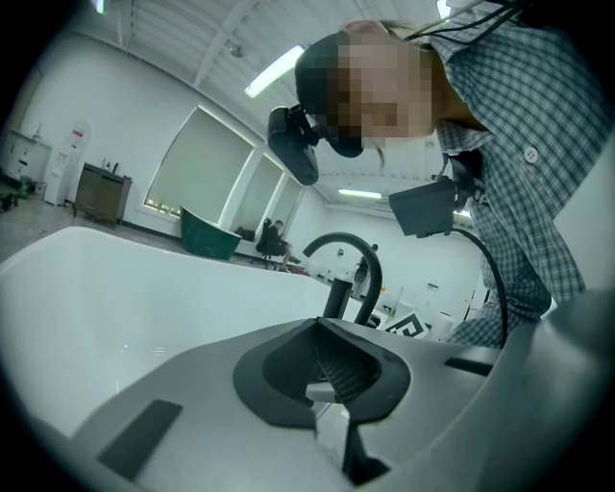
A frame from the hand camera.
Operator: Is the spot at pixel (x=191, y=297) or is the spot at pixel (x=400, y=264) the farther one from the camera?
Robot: Looks like the spot at pixel (x=400, y=264).
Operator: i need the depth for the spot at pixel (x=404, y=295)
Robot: Looks like 350 centimetres.
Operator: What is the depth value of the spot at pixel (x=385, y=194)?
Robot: It's roughly 366 centimetres from the lens.
